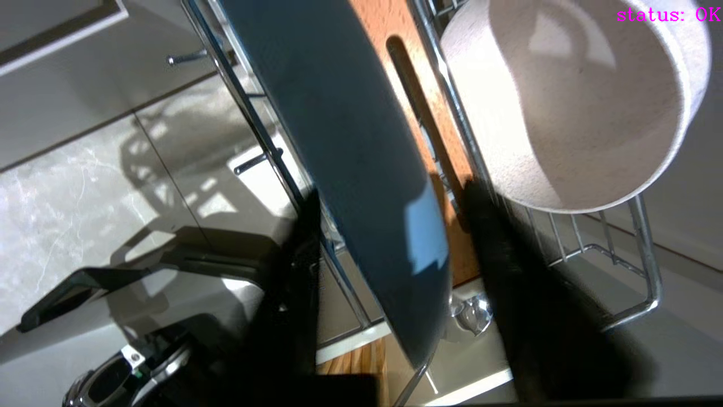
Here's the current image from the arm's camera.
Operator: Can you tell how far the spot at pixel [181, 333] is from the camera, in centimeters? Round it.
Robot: 56
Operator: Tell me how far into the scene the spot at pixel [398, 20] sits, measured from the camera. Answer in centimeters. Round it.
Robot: 17
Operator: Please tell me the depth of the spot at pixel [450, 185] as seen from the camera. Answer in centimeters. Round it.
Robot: 20
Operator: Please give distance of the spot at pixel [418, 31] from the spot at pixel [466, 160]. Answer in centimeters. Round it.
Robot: 7
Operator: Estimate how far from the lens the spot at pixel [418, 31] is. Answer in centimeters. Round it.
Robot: 17
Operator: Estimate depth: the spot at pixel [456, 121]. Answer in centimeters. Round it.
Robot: 19
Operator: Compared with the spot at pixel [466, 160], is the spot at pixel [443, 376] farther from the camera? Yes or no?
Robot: yes
